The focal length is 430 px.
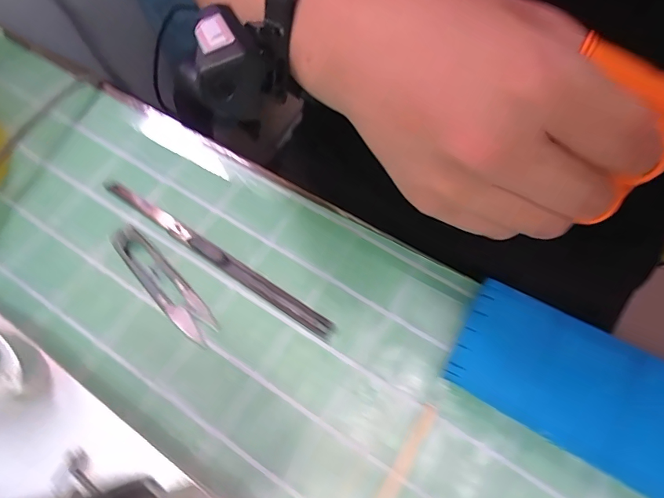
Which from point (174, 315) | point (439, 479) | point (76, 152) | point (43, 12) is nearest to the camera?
point (439, 479)

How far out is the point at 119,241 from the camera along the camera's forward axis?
29.5 centimetres

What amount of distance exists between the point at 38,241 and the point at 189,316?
13.2 cm

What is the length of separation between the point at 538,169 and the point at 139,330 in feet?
0.820

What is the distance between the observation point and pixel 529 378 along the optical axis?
235mm

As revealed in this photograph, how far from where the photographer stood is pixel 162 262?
291 mm

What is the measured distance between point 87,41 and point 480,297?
57.4 centimetres

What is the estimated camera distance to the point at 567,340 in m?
0.237

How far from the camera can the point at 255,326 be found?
0.903 ft

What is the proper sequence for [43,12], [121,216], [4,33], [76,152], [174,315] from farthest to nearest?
[43,12] → [4,33] → [76,152] → [121,216] → [174,315]

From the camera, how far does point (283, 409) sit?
0.835ft

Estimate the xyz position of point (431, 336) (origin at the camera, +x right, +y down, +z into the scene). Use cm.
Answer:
(6.0, 5.3, 26.2)

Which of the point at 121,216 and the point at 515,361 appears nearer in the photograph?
the point at 515,361

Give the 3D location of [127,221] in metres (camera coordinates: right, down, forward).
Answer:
(-0.146, -0.020, 0.308)

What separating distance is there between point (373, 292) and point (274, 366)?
7.8cm

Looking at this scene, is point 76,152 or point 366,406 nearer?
point 366,406

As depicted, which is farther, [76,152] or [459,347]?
[76,152]

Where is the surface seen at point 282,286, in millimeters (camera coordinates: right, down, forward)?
(-33, 25, 287)

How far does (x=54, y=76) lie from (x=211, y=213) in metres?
0.227

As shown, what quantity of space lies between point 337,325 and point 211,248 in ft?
0.332

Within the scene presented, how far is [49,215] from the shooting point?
31.2 centimetres

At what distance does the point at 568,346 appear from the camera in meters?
0.236

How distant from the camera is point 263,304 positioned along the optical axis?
28.0 centimetres
